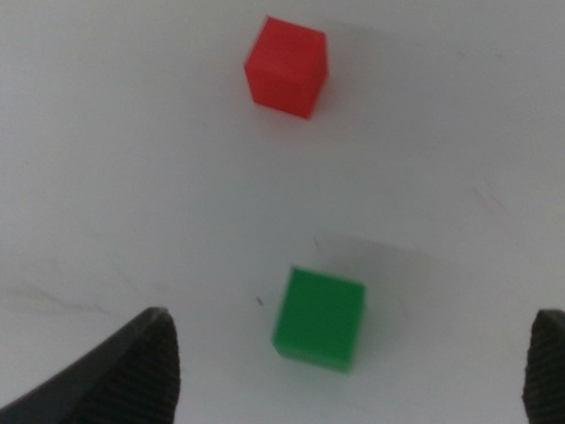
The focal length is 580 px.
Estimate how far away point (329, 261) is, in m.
0.44
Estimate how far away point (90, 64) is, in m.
0.52
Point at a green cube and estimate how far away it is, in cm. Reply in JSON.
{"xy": [320, 317], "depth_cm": 36.8}
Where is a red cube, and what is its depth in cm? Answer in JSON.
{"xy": [286, 65], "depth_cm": 45.2}
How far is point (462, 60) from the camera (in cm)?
51.5
